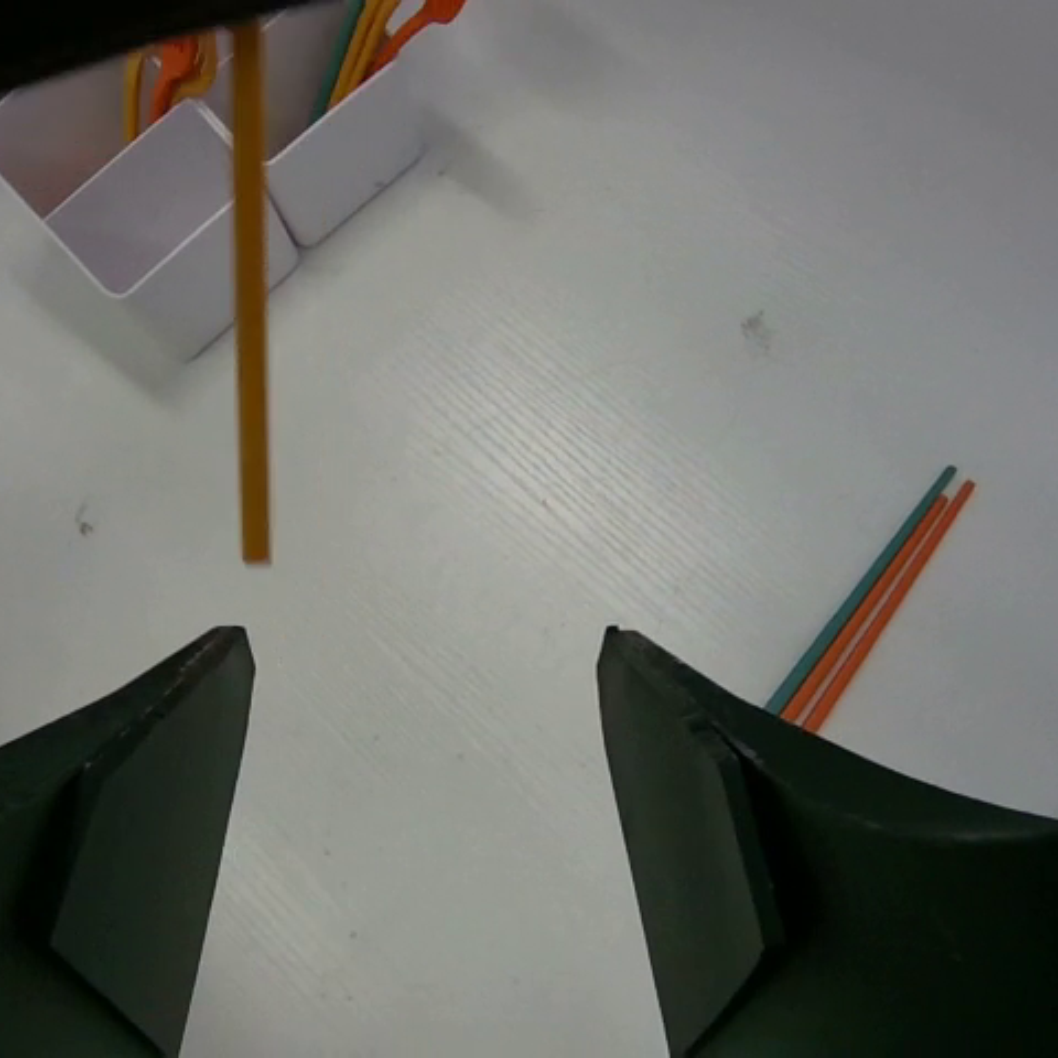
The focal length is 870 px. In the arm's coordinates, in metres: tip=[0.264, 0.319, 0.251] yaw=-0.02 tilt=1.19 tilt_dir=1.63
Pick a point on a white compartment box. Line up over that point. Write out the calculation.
White compartment box: at (175, 210)
Where the gripper would land: (536, 753)
Offset right in the image ≈ -0.173 m
Offset up in the image ≈ 0.274 m
Image right, in the arm's axes = (cos(yaw), sin(yaw)) = (cos(-0.02), sin(-0.02)) = (1.000, -0.020)
Image up, in the arm's axes = (-sin(yaw), cos(yaw)) = (0.020, 1.000)
Move = offset right * image right + offset up * image up = -0.173 * (1.000, -0.020) + 0.274 * (0.020, 1.000) = (-0.168, 0.277) m
Goal = tip + move = (0.264, 0.319) + (-0.168, 0.277) = (0.096, 0.596) m
Distance to move = sqrt((-0.168)^2 + 0.277^2) = 0.324 m
Already lined up (within 0.02 m)? 0.324 >= 0.02, so no
